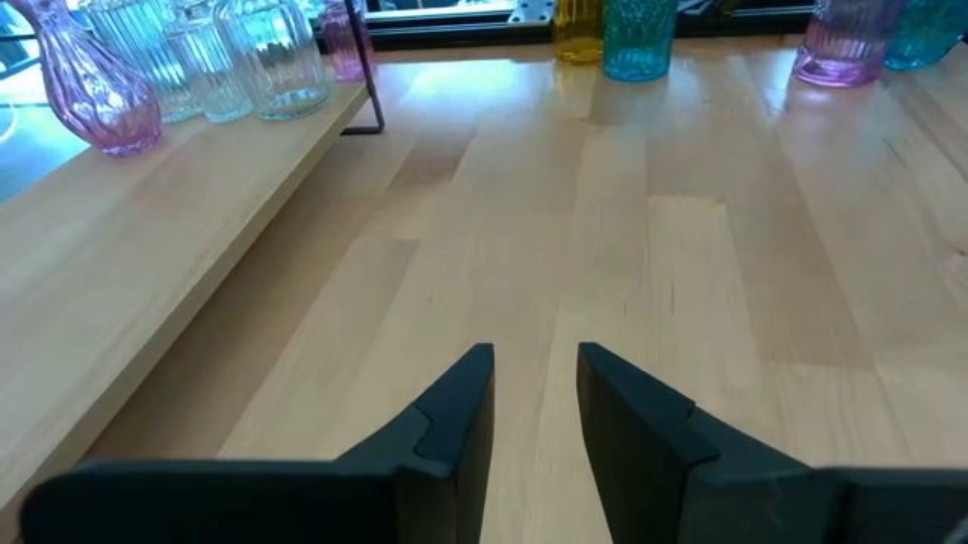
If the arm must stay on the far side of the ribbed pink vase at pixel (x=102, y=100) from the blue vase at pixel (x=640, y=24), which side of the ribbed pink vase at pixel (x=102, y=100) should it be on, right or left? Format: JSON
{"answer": "left"}

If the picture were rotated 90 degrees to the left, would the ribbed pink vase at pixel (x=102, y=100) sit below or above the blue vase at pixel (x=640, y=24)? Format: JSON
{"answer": "below"}

